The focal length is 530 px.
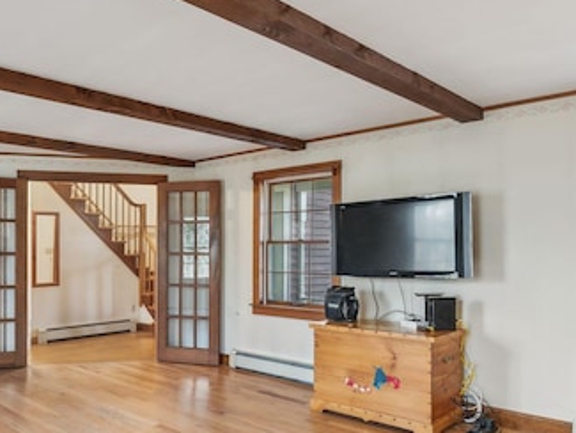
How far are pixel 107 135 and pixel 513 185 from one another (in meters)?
3.46

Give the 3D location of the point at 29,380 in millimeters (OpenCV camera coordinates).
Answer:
(-2617, 1663, 4935)

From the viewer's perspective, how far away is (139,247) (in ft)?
28.6

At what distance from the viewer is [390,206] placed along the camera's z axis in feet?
15.2

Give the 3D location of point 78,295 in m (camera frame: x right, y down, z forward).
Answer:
(-3.30, 1.24, 7.91)

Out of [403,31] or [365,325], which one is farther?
[365,325]

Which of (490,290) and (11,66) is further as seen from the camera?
(490,290)

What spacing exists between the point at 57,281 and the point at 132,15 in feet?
20.2

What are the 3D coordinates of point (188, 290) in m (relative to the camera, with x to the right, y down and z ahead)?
(-1.19, 0.88, 6.16)

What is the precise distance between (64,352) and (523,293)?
5.31m

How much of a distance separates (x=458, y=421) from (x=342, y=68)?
2833 millimetres

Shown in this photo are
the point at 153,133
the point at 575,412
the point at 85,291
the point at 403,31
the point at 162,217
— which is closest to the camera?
the point at 403,31

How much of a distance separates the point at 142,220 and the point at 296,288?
4110 millimetres

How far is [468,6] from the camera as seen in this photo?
2697 millimetres

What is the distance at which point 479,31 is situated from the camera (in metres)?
3.01

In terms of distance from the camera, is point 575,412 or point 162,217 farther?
point 162,217

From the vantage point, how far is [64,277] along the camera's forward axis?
777 centimetres

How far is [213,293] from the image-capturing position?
19.7 feet

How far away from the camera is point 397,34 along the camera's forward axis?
298cm

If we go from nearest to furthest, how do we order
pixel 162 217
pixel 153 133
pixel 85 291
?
pixel 153 133, pixel 162 217, pixel 85 291

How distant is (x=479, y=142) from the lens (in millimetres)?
4530

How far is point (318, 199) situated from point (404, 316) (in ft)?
5.19

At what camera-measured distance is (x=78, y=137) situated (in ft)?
16.3
